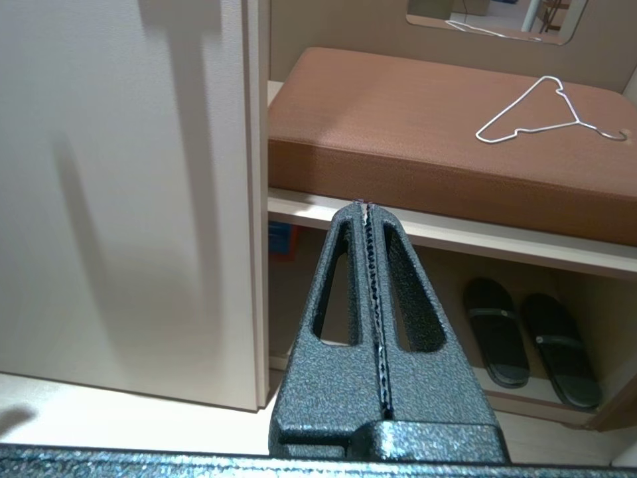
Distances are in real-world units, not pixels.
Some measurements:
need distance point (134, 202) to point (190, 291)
6.1 inches
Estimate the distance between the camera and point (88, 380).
32.5 inches
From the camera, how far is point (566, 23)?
33.2 inches
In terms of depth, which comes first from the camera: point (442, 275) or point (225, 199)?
point (225, 199)
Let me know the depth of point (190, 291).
24.4 inches
